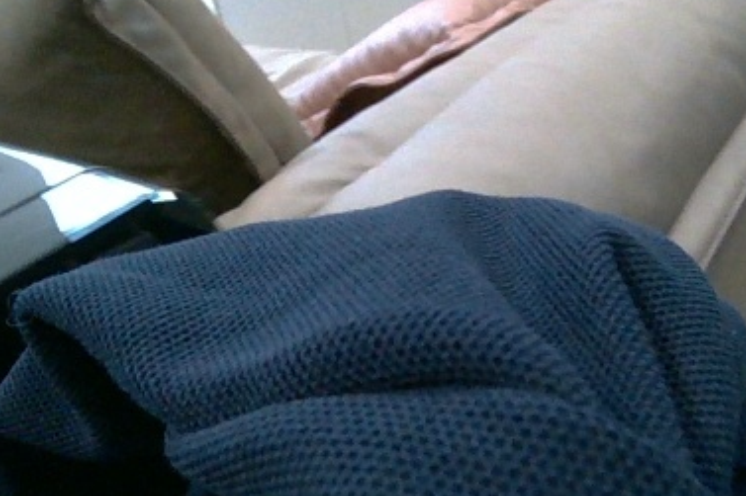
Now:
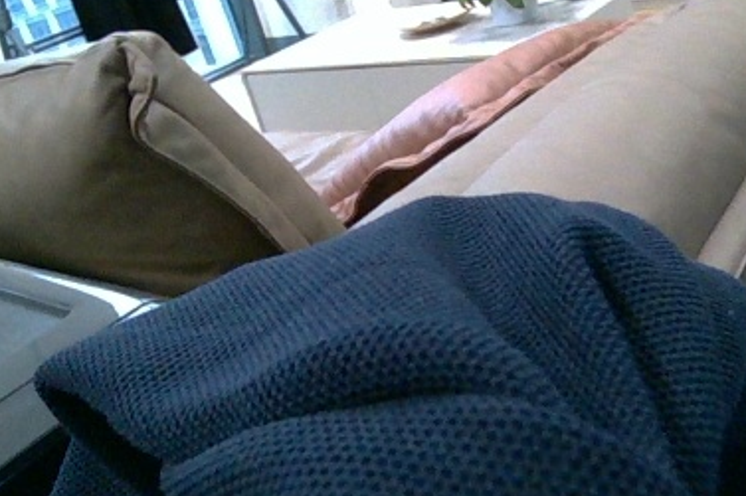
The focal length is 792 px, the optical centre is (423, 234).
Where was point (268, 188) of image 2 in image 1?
[234, 88]
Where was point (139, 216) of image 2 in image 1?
[90, 105]
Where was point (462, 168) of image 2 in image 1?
[444, 84]
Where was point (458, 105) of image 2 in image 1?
[440, 23]
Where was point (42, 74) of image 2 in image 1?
out of view
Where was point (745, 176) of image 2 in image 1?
[740, 116]
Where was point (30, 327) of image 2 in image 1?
out of view
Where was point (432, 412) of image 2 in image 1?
on the gripper
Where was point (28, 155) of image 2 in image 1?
out of view
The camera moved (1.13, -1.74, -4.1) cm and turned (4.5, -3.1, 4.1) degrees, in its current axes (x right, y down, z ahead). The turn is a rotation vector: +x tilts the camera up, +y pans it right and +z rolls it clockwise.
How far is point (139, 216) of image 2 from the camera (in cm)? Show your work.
In image 1: (90, 105)
Lens distortion: small
With the camera's turn undone = (90, 105) rotated by (-4.5, 3.1, -4.1) degrees = (136, 192)
Disparity in y = 192 - 216 = -24 px
Pixels from centre = 192 - 234 = -42 px
Depth = (focal length · move down - pixels from centre · move ahead) / disparity = (792 · (-1.74) - (-42) · (-4.1)) / (-24) = (-1378.08 - 172.2) / (-24) = -1550.28 / (-24) = 64.6 cm
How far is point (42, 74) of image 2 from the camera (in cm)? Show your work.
In image 1: out of view, so can't triangulate
Depth by eye ≈ 62.5 cm
